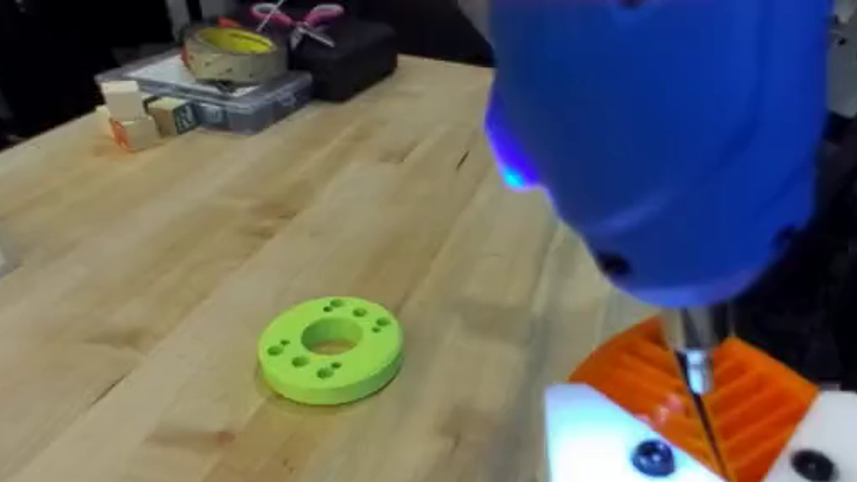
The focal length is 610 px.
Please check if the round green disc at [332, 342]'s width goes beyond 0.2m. No.
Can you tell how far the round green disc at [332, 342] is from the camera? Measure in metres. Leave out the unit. 0.409
